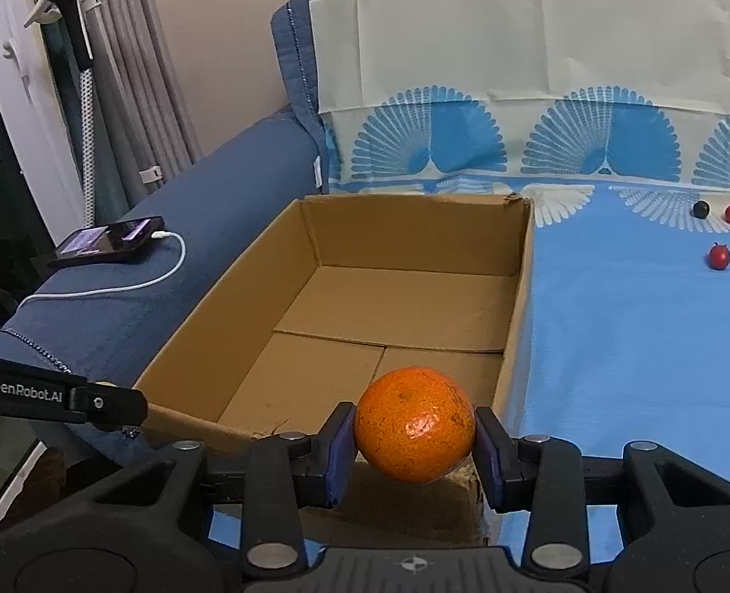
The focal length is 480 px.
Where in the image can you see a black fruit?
[701, 210]

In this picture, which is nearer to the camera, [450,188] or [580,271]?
[580,271]

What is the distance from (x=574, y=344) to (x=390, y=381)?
40.0 cm

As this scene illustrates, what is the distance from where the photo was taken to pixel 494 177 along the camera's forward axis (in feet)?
2.554

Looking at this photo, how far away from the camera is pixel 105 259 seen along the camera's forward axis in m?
0.493

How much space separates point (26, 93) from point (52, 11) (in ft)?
1.054

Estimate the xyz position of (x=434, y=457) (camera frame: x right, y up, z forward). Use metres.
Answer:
(0.018, -0.042, 0.120)

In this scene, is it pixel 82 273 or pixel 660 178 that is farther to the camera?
pixel 660 178

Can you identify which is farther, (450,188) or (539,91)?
(450,188)

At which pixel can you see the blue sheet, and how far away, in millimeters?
(710, 374), 384 millimeters

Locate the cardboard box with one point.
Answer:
[519, 283]

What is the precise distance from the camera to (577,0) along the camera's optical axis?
23.71 inches

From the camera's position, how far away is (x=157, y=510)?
0.221 feet

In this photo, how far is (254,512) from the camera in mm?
70

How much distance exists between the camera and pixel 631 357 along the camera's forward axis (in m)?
0.434

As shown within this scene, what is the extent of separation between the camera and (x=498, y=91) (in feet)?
2.341

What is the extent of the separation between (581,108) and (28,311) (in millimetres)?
816

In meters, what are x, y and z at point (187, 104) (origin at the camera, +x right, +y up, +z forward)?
(-0.481, 0.505, 1.155)

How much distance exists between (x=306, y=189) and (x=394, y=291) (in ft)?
1.027

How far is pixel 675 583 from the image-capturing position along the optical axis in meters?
0.043
